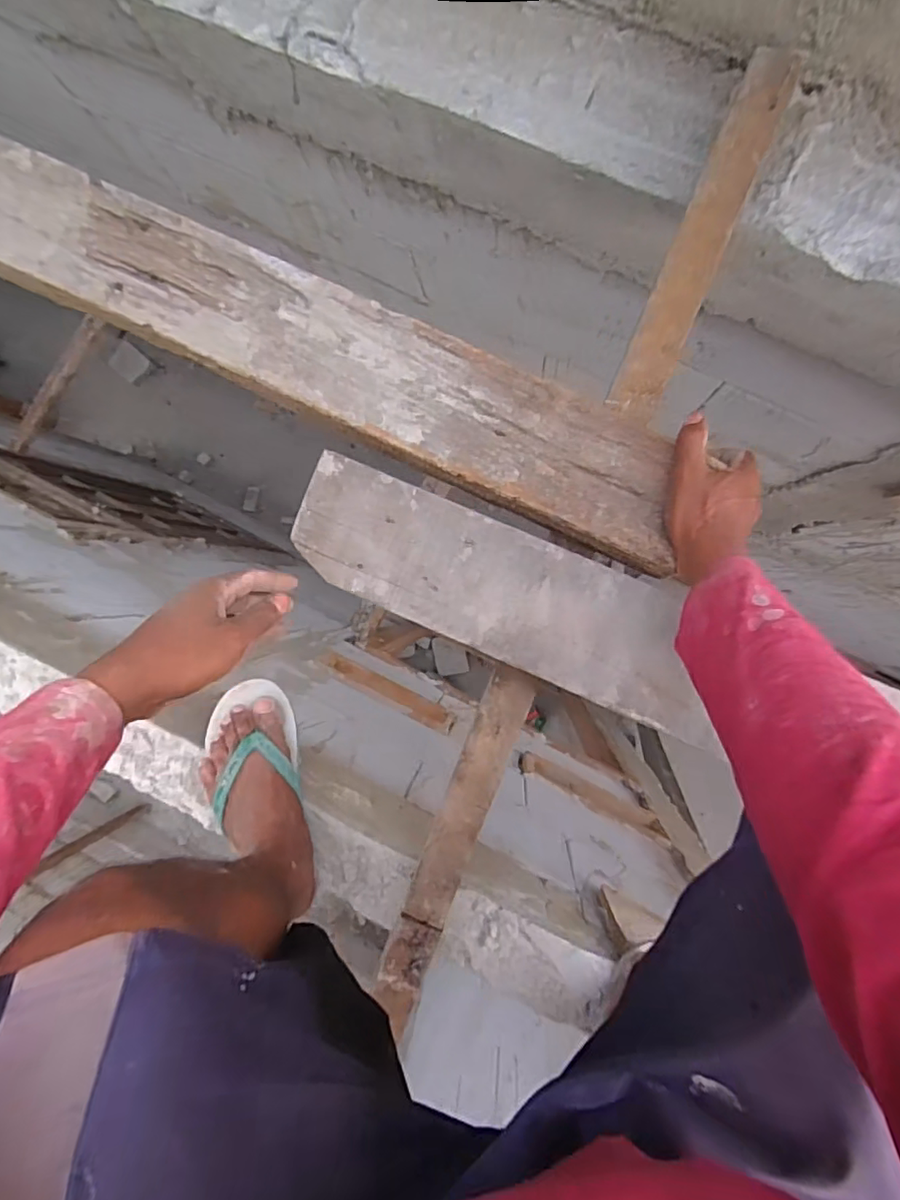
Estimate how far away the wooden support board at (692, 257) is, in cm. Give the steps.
Edge pixels: (784, 48), (629, 412)
Physical span ≈ 38.9 cm
Apparent span = √((784 - 629)² + (412 - 48)²) = 396 px
Focal length ≈ 570 px
Distance from the camera = focal length · physical span / apparent span = 570 · 38.9 / 396 = 56.0 cm
